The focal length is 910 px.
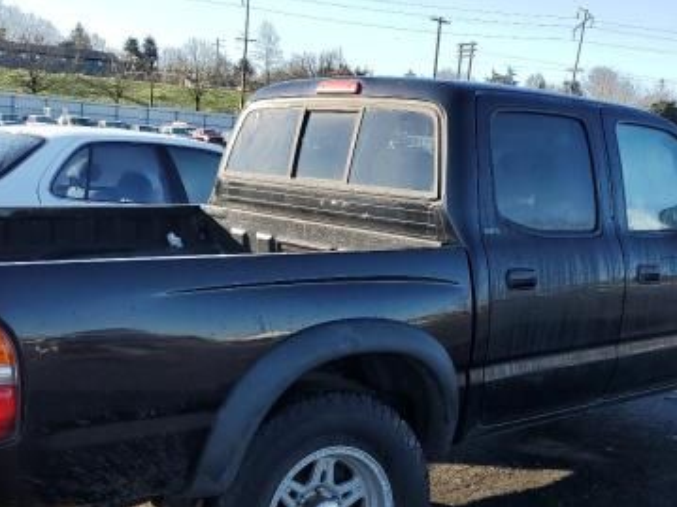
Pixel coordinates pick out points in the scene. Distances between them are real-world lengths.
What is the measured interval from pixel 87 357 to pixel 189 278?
16.0 inches

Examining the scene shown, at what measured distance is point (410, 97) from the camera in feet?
13.1

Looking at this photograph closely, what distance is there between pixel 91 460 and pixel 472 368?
1.66m

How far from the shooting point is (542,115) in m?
4.16

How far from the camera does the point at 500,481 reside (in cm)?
490

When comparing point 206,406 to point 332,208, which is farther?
point 332,208

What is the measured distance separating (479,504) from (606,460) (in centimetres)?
120

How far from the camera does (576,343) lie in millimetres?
4101

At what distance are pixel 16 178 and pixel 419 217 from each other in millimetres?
4155

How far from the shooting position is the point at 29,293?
245 centimetres

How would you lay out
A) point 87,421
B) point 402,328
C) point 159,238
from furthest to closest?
1. point 159,238
2. point 402,328
3. point 87,421

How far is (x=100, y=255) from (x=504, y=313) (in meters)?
2.06

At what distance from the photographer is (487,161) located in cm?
386

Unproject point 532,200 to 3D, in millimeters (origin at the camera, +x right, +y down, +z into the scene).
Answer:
(842, -226, 4011)

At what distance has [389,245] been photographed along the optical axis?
3.91m

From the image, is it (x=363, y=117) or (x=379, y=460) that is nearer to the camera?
(x=379, y=460)

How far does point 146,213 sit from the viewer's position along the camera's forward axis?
15.7ft

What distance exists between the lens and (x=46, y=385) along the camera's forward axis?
247 centimetres

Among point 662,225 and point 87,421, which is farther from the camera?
point 662,225

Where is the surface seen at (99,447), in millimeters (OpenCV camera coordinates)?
(-695, 562, 2591)

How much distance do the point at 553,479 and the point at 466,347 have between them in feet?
5.85

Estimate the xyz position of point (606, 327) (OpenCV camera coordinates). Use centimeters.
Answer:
(124, 34, 422)

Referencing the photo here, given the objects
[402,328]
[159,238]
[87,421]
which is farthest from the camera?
[159,238]
